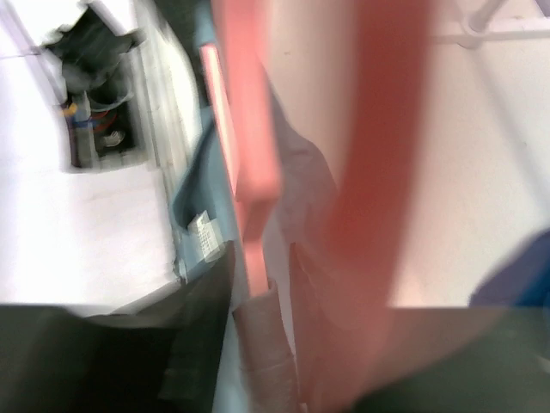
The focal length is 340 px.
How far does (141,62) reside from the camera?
552 mm

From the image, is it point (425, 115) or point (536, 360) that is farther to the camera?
point (425, 115)

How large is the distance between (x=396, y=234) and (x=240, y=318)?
0.42 meters

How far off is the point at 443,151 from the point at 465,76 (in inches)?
6.53

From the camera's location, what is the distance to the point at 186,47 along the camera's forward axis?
0.538 ft

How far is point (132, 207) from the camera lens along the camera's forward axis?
0.47 metres

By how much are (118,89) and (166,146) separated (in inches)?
4.18

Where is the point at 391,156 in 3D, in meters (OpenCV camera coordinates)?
(0.182, -0.087, 0.526)

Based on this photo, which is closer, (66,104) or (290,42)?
(66,104)

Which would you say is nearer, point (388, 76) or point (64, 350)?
point (64, 350)

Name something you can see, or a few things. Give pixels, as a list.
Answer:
- hanger (247, 138)

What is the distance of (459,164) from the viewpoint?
531 millimetres

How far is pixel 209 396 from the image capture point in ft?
0.31

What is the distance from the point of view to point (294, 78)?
0.56 m

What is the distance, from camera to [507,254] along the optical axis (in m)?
0.49

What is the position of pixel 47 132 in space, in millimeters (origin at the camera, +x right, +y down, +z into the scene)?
(-339, -117, 496)

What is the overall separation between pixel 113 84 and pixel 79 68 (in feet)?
0.27

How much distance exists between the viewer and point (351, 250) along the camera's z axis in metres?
0.47
